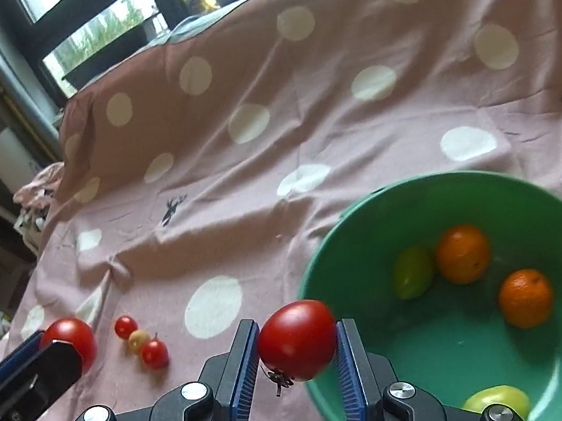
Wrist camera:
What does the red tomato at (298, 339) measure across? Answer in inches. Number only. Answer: 1.2
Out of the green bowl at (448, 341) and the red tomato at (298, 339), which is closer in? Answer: red tomato
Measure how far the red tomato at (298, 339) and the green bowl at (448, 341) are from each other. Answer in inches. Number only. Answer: 6.4
